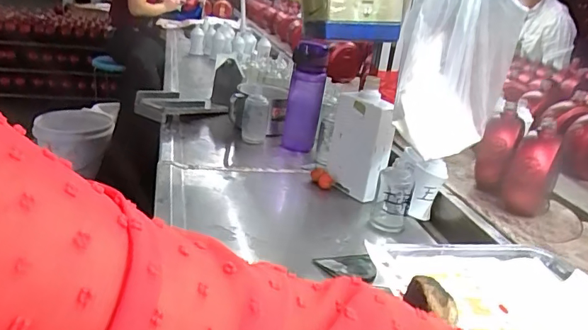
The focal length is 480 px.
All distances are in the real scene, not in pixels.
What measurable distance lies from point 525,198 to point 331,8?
452 mm

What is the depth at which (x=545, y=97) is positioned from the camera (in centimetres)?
112.5

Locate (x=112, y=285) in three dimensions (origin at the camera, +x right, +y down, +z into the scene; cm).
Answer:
(-5.7, 3.8, 14.8)

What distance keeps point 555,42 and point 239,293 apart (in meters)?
2.431

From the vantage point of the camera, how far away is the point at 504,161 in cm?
83.7

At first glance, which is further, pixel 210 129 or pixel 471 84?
pixel 210 129

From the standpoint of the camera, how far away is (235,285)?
17.5 cm

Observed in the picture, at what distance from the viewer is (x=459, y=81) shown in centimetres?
60.9

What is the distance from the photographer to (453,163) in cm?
100.0

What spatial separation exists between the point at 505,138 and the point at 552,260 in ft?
0.940

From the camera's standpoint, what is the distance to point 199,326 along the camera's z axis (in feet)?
0.516

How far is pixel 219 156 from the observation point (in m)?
0.947

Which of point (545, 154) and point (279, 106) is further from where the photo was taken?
point (279, 106)

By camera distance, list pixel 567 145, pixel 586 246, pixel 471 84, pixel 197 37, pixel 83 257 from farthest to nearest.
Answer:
pixel 197 37 > pixel 567 145 > pixel 586 246 > pixel 471 84 > pixel 83 257

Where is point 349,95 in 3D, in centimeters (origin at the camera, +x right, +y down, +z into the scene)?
(9.6, -11.9, 82.2)

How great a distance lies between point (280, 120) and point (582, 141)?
0.624 meters

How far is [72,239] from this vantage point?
147mm

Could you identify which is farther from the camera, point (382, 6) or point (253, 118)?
point (253, 118)

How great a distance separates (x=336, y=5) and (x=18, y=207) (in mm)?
706

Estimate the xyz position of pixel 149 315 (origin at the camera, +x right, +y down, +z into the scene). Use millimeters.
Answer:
(-46, 47, 149)

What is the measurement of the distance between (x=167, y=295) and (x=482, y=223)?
675mm

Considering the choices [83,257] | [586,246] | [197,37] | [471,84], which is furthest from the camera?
[197,37]

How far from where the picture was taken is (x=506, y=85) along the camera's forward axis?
1.215m
